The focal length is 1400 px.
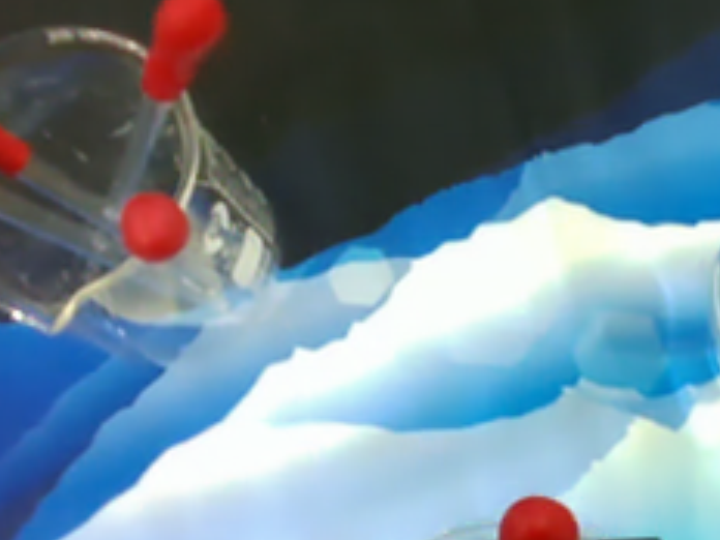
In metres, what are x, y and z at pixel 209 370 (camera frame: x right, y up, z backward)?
(-0.043, -0.029, -0.421)

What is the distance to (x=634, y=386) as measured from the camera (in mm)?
389

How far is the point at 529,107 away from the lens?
0.420 metres

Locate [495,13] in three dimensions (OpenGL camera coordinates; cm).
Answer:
(4.1, 8.0, -43.1)

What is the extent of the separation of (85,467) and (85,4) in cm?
14.9

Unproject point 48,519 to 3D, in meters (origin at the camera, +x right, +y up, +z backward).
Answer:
(-0.087, -0.071, -0.419)

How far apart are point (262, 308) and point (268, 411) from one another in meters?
0.031

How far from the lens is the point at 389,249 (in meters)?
0.418

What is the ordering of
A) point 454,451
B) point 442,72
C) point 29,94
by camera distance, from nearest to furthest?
1. point 29,94
2. point 454,451
3. point 442,72

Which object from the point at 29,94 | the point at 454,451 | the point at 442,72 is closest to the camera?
the point at 29,94

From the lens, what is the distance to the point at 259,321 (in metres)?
0.422

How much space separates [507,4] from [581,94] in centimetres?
3.9

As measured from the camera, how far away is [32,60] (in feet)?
1.193

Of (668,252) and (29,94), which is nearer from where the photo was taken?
(29,94)

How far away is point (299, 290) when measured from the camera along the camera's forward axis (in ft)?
1.383

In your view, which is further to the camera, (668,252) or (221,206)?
(668,252)

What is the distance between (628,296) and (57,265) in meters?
0.155

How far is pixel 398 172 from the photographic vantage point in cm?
42.5

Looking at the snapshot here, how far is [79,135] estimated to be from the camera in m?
0.374

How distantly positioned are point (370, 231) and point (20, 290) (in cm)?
11.0

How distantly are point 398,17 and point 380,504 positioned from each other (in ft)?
0.494

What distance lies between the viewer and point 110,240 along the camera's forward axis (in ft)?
1.268
